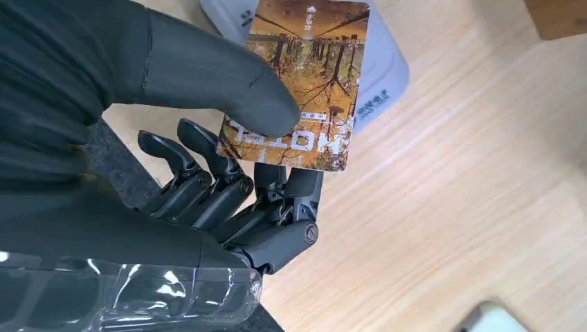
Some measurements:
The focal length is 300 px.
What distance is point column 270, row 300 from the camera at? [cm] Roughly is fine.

25 cm

